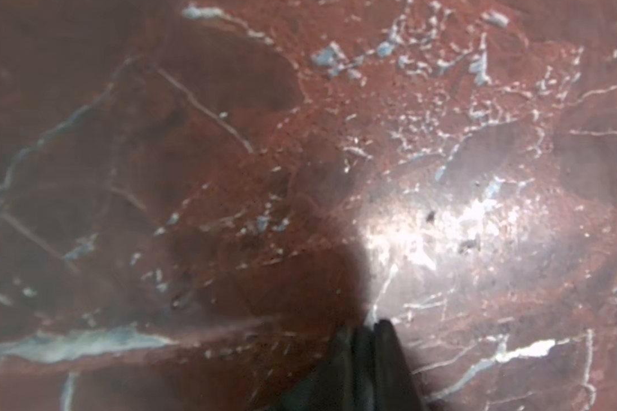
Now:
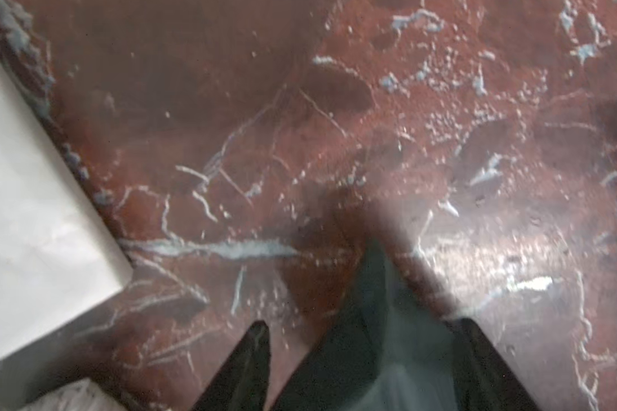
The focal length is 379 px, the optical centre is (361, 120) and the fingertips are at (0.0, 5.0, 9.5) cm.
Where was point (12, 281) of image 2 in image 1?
out of view
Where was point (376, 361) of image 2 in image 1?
out of view
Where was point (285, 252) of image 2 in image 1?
[150, 343]
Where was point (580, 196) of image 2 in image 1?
[604, 232]
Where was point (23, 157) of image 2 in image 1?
out of view
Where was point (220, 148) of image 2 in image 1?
[1, 177]
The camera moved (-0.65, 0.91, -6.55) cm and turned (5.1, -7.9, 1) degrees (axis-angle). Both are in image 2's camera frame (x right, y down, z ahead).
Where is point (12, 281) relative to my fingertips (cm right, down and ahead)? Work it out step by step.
In image 1: out of view, so can't triangulate
Estimated depth ≈ 13.5 cm
Right of the camera ≈ -12.5 cm
Down from the camera ≈ 5.4 cm
From the fingertips = (right, down, depth) - fingertips = (-12.5, 5.4, 13.5) - (0.0, 5.0, 9.5) = (-12.5, 0.4, 4.0) cm
Is that point where the fingertips would close? no
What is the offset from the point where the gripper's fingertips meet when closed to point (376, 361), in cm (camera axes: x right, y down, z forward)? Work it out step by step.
In image 1: out of view, so can't triangulate
Estimated depth ≈ 12.8 cm
Right of the camera ≈ 0.5 cm
Down from the camera ≈ 7.6 cm
From the fingertips = (right, down, depth) - fingertips = (0.5, 7.6, 12.8) - (0.0, 5.0, 9.5) = (0.5, 2.6, 3.3) cm
Is that point where the fingertips would close? no
